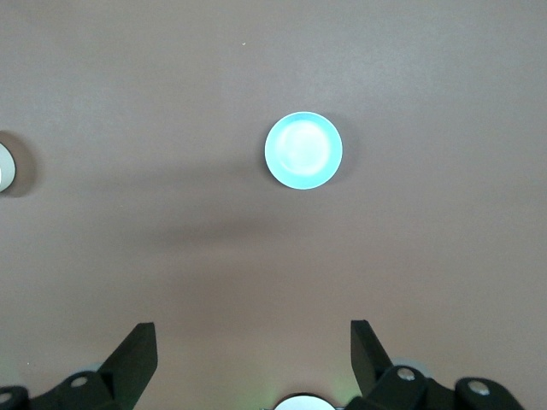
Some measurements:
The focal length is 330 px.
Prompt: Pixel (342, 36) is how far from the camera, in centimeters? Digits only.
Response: 50

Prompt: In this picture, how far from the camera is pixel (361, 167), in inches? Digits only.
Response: 22

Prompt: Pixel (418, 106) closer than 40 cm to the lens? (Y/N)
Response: N

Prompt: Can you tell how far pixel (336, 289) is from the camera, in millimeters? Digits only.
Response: 621

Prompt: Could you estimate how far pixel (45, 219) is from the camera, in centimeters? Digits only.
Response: 62

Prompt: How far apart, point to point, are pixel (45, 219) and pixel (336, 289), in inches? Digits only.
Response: 22

